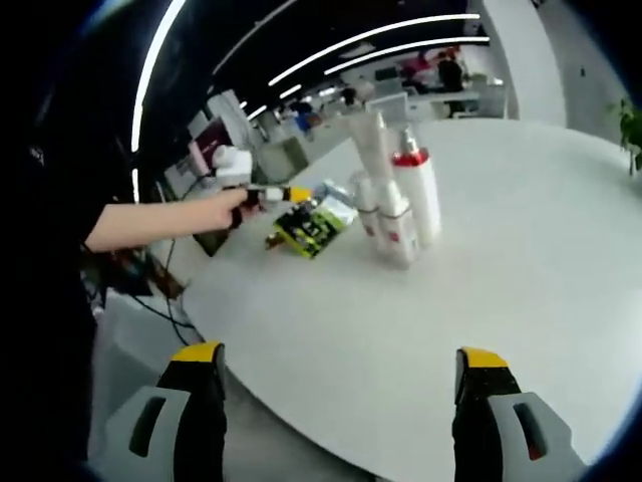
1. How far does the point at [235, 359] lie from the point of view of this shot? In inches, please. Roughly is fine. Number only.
10
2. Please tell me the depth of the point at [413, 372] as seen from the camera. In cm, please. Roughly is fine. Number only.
16
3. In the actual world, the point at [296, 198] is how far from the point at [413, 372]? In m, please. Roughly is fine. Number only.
0.34
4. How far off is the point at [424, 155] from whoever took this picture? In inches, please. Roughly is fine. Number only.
8
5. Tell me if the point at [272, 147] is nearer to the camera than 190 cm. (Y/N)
N
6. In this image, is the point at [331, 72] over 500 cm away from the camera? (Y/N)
N
